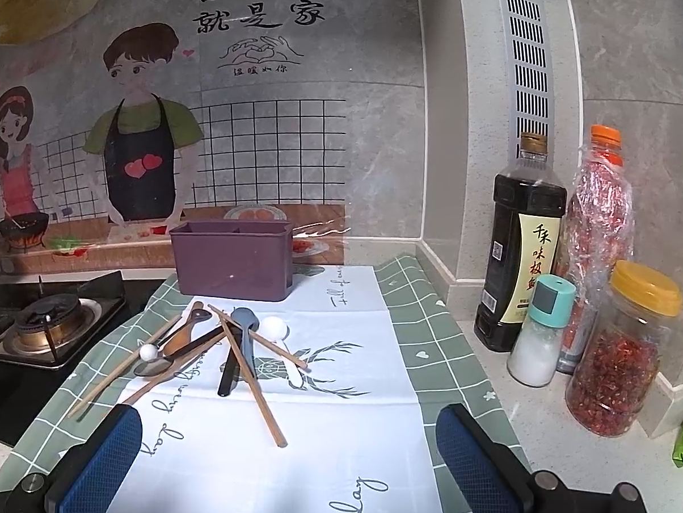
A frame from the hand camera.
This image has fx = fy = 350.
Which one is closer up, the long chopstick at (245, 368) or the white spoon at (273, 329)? It's the long chopstick.
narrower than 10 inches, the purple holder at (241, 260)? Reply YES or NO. YES
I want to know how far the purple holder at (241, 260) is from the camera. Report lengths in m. 0.505 metres from the camera.
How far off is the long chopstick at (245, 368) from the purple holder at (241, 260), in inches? That's roughly 7.7 inches.
